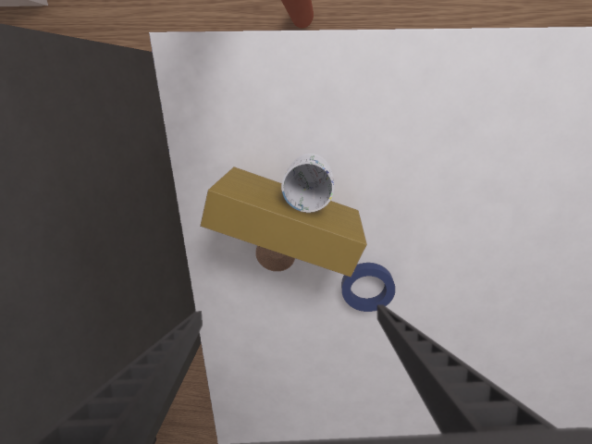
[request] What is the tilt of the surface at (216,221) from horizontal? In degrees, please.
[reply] 0
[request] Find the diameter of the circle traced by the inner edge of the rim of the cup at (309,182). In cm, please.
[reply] 8
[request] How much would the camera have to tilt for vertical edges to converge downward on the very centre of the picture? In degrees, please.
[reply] 25
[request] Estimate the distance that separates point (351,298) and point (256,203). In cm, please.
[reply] 33
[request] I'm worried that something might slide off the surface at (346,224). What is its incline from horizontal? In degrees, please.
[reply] 90
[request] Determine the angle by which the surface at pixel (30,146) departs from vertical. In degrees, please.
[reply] 0
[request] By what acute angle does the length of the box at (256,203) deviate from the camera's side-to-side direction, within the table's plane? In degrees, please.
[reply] 19
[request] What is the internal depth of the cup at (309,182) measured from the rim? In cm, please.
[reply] 11
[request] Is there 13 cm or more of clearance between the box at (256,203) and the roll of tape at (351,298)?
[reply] no
